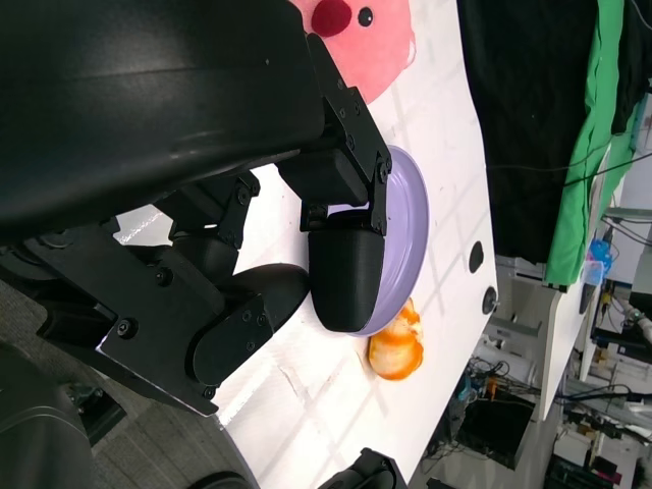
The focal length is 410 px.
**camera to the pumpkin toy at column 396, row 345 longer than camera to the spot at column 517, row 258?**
No

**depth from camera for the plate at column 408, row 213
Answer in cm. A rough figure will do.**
47 cm

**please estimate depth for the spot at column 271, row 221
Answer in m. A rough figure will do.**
0.32 m

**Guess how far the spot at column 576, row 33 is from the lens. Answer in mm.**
697 mm

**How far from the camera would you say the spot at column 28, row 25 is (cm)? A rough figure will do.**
5 cm

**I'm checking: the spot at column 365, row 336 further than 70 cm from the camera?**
No

